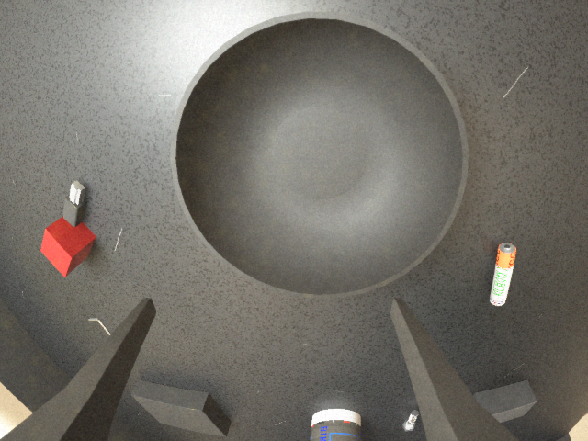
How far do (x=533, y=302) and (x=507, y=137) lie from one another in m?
0.161

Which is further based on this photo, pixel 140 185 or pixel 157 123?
pixel 140 185

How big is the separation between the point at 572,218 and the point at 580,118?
7.9cm

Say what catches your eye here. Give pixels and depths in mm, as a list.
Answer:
- hex key (101, 323): 270 mm
- bolt (411, 423): 273 mm
- block (507, 401): 228 mm
- box (182, 408): 283 mm
- bowl (319, 154): 156 mm
- cube (67, 244): 183 mm

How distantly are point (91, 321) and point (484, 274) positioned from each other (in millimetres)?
413

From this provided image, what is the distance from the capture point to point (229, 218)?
0.519 feet

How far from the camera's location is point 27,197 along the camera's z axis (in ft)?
0.675

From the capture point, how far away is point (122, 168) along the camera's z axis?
17.8 centimetres

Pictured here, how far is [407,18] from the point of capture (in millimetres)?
118

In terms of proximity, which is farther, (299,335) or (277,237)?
(299,335)

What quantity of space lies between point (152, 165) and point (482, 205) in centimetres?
22.1

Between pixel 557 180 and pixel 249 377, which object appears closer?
pixel 557 180

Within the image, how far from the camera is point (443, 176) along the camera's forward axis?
126 mm

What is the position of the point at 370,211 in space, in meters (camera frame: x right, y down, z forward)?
(0.044, -0.005, 0.162)

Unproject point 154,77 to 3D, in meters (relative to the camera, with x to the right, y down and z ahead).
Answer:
(-0.086, -0.088, 0.148)

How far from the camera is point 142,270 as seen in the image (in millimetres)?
219

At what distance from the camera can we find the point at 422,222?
0.457ft

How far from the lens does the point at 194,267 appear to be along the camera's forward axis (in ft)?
0.685
